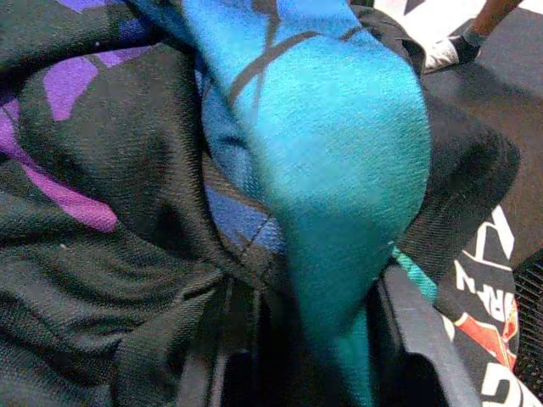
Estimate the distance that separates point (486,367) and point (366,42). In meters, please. around 0.109 m
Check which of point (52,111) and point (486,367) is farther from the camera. point (486,367)
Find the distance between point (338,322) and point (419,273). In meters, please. around 0.030 m
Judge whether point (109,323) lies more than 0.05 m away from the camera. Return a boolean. true
